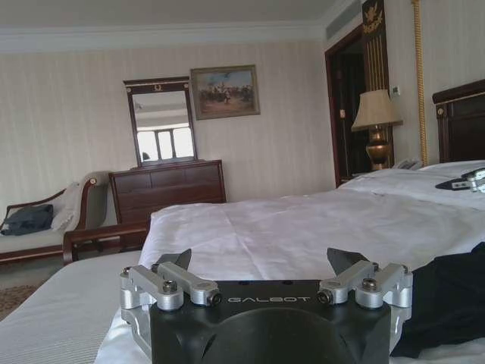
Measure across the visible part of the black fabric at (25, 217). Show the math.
Actual size ~ 26.5 cm
Endpoints: (24, 207), (29, 233)
Size in the image = sqrt((29 - 24)**2 + (233 - 207)**2) = 26 px
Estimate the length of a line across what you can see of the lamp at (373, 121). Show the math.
Actual size ~ 57.2 cm
Endpoints: (360, 94), (389, 151)
Size in the image = sqrt((389 - 360)**2 + (151 - 94)**2) = 64 px
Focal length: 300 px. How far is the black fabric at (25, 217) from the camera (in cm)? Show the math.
Depth = focal length * actual size / size in the image = 300 * 26.5 / 26 = 305.8 cm
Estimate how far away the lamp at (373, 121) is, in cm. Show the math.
Depth = focal length * actual size / size in the image = 300 * 57.2 / 64 = 268.1 cm
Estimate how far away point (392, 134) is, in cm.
283.4
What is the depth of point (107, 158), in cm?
346.0
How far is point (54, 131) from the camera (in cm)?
332.7
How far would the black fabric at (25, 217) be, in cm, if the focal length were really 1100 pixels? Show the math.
Depth = focal length * actual size / size in the image = 1100 * 26.5 / 26 = 1121.2 cm
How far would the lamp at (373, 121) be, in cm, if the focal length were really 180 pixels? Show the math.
Depth = focal length * actual size / size in the image = 180 * 57.2 / 64 = 160.9 cm
